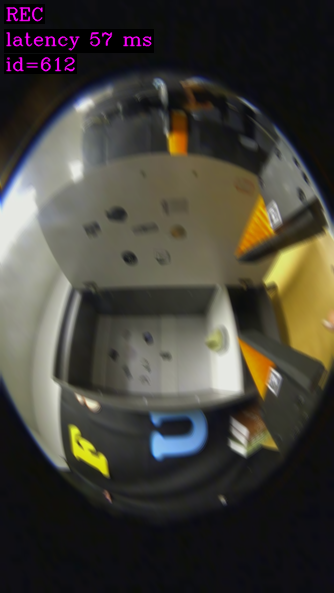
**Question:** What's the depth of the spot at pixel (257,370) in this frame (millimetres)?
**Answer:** Roughly 87 millimeters.

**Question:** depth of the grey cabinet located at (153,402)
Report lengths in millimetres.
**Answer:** Around 332 millimeters.

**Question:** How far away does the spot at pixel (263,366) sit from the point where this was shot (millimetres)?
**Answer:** The camera is 80 millimeters from the spot at pixel (263,366).

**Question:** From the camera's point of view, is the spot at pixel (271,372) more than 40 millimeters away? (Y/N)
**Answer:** Y

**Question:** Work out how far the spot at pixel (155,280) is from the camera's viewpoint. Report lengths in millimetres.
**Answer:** Looks like 445 millimeters.

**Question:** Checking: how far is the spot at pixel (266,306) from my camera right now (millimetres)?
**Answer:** Estimated at 419 millimeters.

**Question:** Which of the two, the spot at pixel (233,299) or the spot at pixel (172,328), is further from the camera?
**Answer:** The farther one is the spot at pixel (172,328).

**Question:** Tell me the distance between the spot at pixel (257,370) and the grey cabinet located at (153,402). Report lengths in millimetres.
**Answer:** I'd say 359 millimeters.

